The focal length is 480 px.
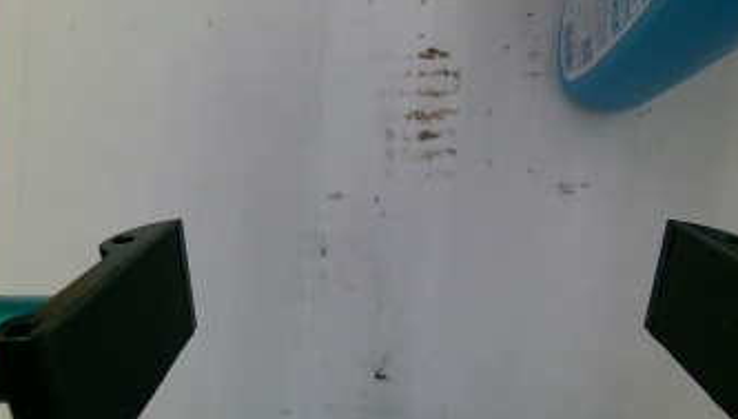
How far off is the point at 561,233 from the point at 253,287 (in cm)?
17.3

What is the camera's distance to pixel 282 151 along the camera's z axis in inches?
10.77

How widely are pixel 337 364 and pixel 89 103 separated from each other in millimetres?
210

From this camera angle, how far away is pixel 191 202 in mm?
277

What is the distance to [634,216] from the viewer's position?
0.838 feet

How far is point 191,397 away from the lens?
274 millimetres

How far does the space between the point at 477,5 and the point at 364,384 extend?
219 mm

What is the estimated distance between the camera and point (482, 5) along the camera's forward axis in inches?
10.51

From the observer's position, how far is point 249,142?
0.904ft

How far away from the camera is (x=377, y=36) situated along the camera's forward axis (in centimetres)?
27.1

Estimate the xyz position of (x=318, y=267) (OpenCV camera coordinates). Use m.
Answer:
(-0.028, 0.032, 0.270)

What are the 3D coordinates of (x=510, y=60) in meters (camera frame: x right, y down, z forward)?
(0.078, -0.081, 0.264)

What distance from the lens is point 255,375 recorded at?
271 mm

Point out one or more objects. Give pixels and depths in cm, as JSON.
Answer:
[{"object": "bottle", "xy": [681, 27], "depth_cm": 15.9}]

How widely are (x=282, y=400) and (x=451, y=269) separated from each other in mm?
120

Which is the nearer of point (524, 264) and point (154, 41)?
point (524, 264)

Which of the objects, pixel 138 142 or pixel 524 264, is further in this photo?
pixel 138 142
